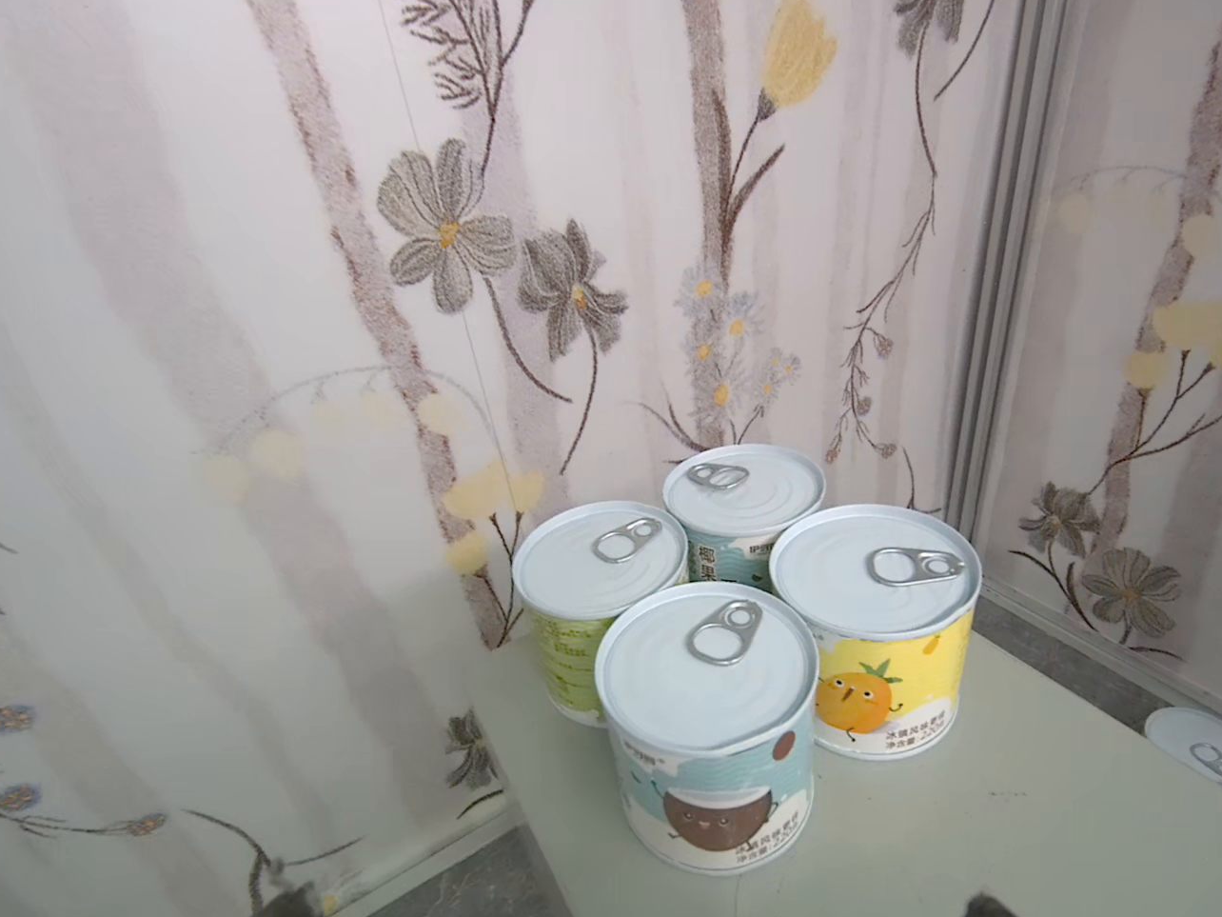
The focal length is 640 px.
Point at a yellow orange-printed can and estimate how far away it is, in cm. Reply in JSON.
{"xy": [877, 570], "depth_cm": 24.2}
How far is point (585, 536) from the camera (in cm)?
28.3
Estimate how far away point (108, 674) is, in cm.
45.2
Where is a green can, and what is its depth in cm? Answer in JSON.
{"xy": [604, 554], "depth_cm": 27.3}
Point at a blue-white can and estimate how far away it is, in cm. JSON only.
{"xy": [738, 491], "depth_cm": 29.8}
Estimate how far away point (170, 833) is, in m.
0.520
